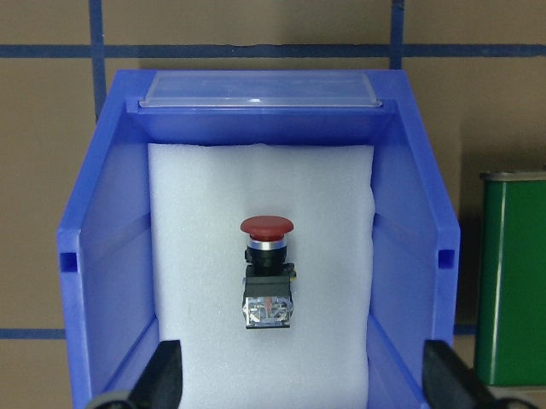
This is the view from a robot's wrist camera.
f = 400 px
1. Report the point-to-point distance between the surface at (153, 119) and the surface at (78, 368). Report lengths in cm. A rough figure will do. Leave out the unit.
16
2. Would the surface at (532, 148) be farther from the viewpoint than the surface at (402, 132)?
Yep
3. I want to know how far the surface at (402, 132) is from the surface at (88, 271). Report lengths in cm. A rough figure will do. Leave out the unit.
20
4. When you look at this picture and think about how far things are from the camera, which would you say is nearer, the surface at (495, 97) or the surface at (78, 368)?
surface at (78, 368)
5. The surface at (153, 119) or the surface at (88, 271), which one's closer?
surface at (88, 271)
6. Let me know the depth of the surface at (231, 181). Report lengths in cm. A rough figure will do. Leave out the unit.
30
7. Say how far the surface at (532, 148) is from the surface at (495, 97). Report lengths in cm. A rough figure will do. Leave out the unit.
5
